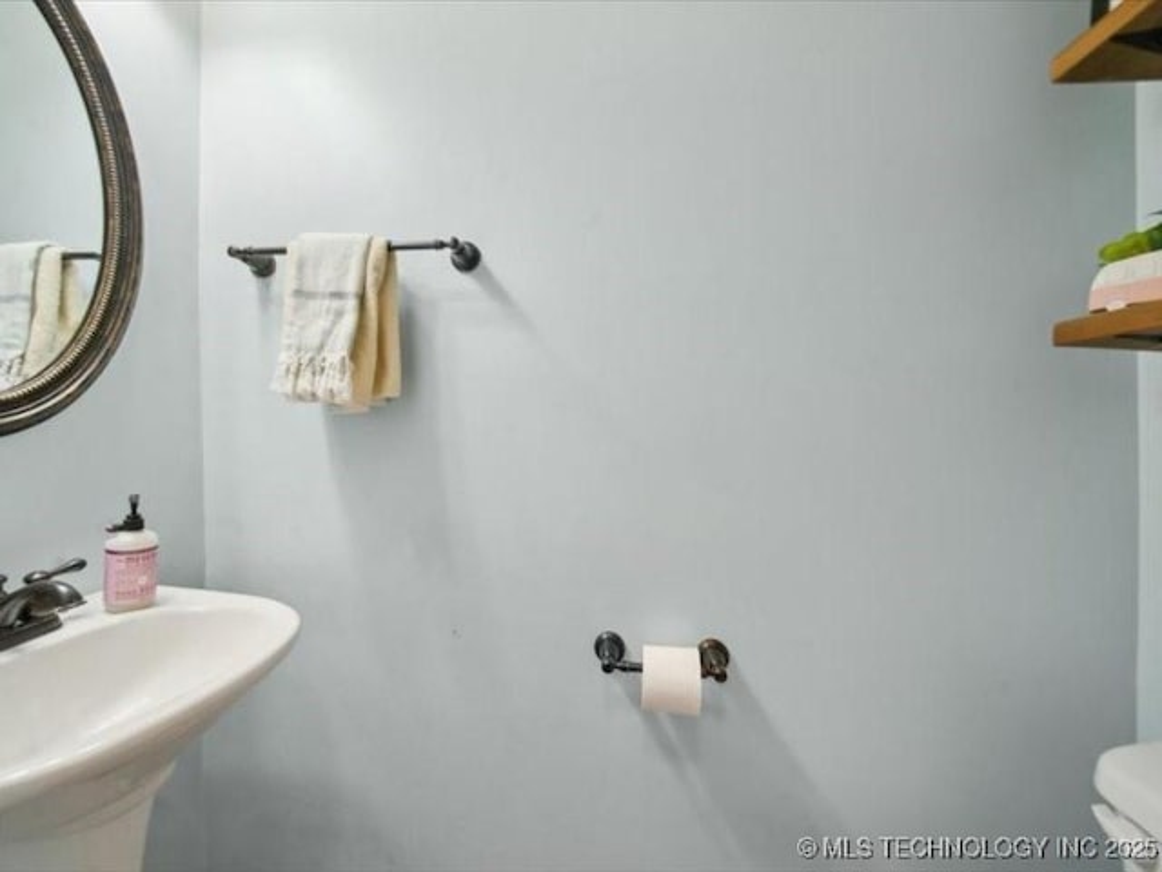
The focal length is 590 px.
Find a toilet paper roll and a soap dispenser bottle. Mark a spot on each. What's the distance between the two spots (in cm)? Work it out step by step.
Toilet paper roll: pixel (670, 680), depth ≈ 96.4 cm
Soap dispenser bottle: pixel (131, 564), depth ≈ 90.1 cm
Difference across the image ≈ 85.6 cm
Depth difference = 96.4 − 90.1 = 6.3 cm
Straight-line distance = √(difference across the image² + depth difference²) = √(85.6² + 6.3²) = 85.8 cm
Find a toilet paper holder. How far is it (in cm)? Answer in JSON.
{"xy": [618, 660], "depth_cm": 102.5}
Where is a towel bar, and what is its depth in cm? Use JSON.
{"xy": [456, 246], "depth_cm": 101.1}
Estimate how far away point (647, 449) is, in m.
1.039
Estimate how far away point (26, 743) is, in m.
0.786
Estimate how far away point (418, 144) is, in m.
1.077
